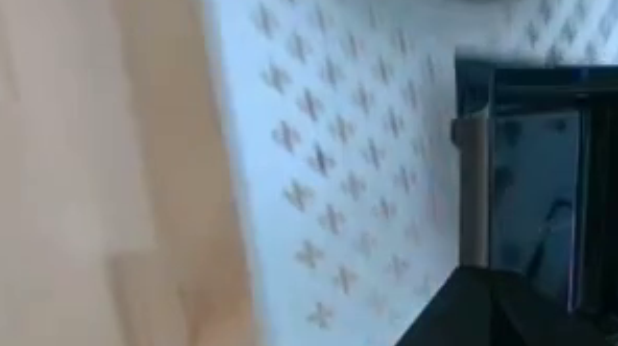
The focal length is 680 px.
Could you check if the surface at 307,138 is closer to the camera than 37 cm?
yes
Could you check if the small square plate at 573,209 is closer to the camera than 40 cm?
yes
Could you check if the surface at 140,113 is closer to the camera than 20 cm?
no
